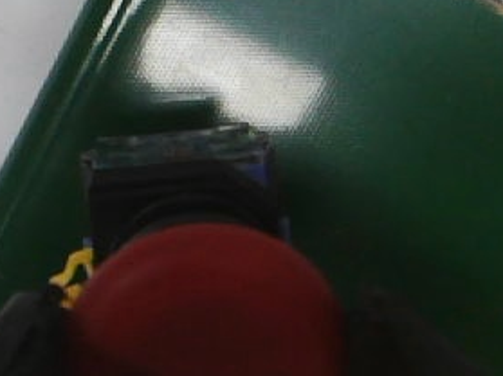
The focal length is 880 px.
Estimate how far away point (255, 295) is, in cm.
11.8
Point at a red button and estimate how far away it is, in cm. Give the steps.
Position in the image: (208, 328)
Opposite edges: (71, 358), (341, 358)
Size in the image = 341 - 71 = 270 px
Actual size ≈ 3.7 cm
Distance = focal length · actual size / size in the image = 880 · 3.7 / 270 = 12.1 cm
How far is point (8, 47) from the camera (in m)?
0.271
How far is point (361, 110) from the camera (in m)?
0.211
